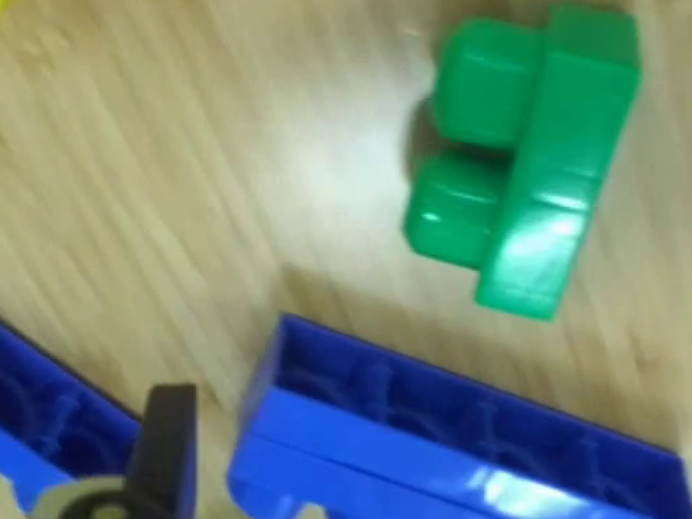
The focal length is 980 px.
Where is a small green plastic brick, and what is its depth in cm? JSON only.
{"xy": [532, 100], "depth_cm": 20.0}
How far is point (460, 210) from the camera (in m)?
0.22
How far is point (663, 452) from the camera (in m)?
0.29
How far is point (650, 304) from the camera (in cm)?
26.2
